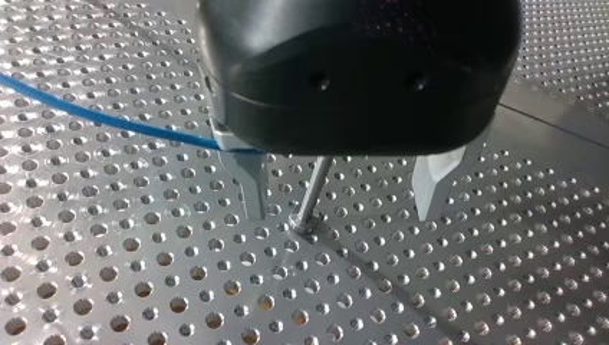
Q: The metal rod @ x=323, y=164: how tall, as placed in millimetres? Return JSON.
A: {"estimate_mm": 59}
